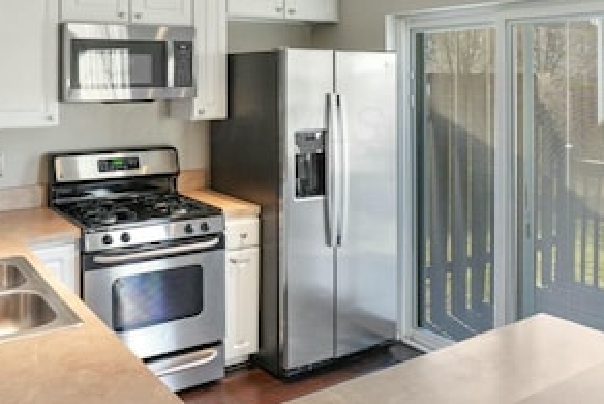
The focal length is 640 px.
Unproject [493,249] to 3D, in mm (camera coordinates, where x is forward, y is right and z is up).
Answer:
(3614, 1027, -240)

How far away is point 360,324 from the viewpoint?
377cm

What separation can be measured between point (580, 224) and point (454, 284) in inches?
35.1

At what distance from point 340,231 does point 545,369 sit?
1978mm

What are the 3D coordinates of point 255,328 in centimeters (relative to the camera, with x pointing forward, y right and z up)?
(359, -27, -68)

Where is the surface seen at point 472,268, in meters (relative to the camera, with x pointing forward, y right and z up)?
(3.76, 0.95, -0.35)

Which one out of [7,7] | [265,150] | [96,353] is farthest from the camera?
[265,150]

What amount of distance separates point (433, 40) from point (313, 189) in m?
1.19

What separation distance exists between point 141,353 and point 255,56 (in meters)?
1.61

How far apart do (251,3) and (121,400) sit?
9.00 ft

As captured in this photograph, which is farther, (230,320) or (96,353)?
(230,320)

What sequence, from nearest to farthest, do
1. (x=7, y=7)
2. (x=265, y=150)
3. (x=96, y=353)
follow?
(x=96, y=353)
(x=7, y=7)
(x=265, y=150)

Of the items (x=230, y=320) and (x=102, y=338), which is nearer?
(x=102, y=338)

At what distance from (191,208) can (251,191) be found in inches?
14.8

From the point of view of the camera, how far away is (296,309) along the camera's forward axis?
349cm

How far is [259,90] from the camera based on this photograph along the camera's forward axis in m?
3.39

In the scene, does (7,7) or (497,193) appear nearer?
(7,7)

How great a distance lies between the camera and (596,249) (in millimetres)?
3158

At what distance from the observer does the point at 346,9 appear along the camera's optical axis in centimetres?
403

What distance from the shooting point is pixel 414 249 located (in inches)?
160

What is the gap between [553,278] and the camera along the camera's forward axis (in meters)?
3.39

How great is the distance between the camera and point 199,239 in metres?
3.23

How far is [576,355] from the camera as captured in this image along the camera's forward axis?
1.73 m
